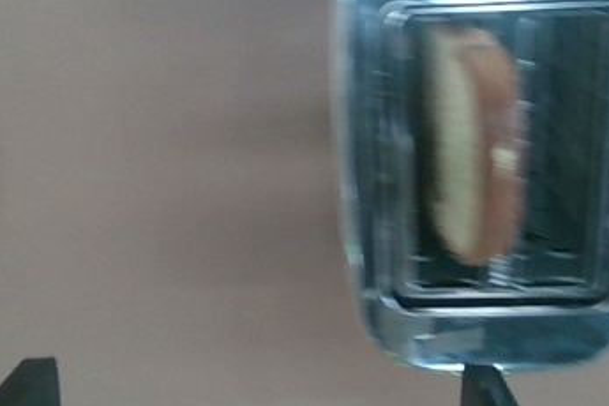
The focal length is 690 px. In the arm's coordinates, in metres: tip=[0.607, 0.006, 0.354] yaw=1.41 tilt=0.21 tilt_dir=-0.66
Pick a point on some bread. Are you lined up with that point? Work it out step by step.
Bread: at (472, 113)
Going straight down, the gripper lands at: (343, 66)
Gap right in the image ≈ 0.063 m
Gap up in the image ≈ 0.028 m, ignoring height (the point only appears below the landing spot because of the viewpoint)
Image right, in the arm's axes = (cos(yaw), sin(yaw)) = (cos(1.41), sin(1.41)) = (0.160, 0.987)
Image up, in the arm's axes = (-sin(yaw), cos(yaw)) = (-0.987, 0.160)
Move = gap right × image right + gap up × image up = 0.063 × (0.160, 0.987) + 0.028 × (-0.987, 0.160) = (-0.018, 0.067) m
Goal = tip + move = (0.607, 0.006) + (-0.018, 0.067) = (0.589, 0.073) m
Length of the move = √((-0.018)² + 0.067²) = 0.069 m
Lined up (within 0.02 m)? 0.069 ≥ 0.02, so no
